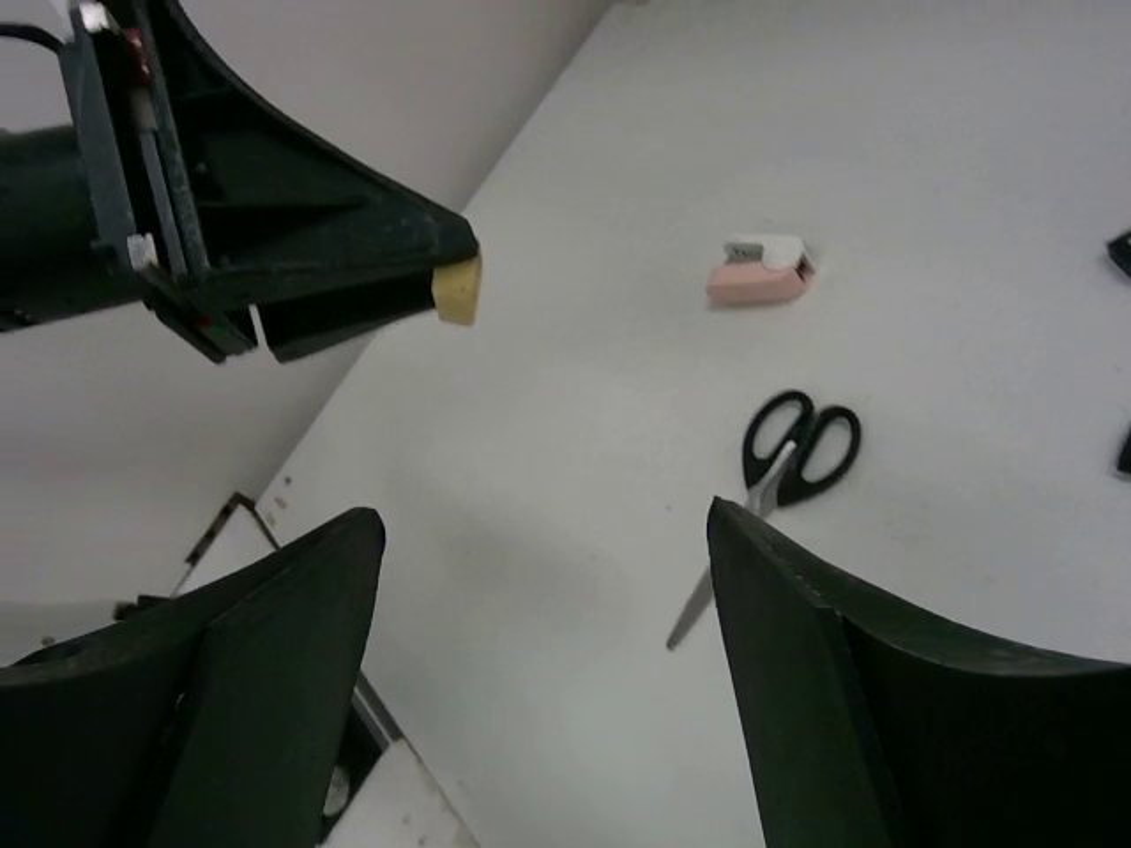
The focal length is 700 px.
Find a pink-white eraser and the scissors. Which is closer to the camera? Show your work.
Pink-white eraser: pixel (767, 269), depth ≈ 42.2 cm
Scissors: pixel (774, 481), depth ≈ 37.4 cm
Compare the depths: 37.4 < 42.2
Answer: scissors
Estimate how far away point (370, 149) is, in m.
0.729
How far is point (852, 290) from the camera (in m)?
0.408
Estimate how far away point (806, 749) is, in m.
0.089
